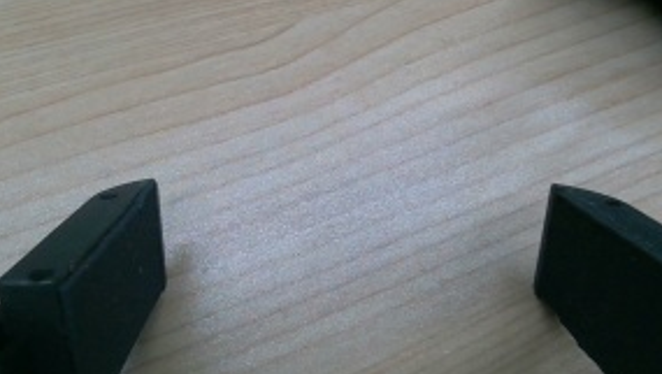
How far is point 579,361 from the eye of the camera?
103mm

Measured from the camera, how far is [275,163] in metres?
0.119

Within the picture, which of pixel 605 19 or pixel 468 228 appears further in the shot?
pixel 605 19

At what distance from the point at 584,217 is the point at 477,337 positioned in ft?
0.122

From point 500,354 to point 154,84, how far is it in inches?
4.04

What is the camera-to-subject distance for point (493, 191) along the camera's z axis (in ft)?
0.392

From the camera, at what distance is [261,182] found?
0.383 feet

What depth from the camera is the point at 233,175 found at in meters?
0.117

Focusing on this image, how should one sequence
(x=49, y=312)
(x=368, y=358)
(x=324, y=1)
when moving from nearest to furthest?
(x=49, y=312) < (x=368, y=358) < (x=324, y=1)

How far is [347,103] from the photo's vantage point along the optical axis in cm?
12.9

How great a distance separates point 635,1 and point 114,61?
148 millimetres

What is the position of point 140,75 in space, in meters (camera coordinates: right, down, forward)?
(-0.050, -0.029, 0.129)

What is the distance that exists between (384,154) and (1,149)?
9.2 cm

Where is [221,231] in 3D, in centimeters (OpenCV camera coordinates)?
(-2.4, 1.0, 11.1)

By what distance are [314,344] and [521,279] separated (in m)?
0.046

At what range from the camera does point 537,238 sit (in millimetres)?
115

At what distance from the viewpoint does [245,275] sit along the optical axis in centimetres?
10.7

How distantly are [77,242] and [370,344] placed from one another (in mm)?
60

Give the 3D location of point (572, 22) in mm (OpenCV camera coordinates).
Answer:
(68, -47, 145)

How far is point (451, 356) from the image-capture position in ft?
0.334

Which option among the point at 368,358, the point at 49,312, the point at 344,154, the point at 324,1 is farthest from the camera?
the point at 324,1

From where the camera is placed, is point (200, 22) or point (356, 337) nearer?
point (356, 337)

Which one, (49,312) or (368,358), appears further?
(368,358)
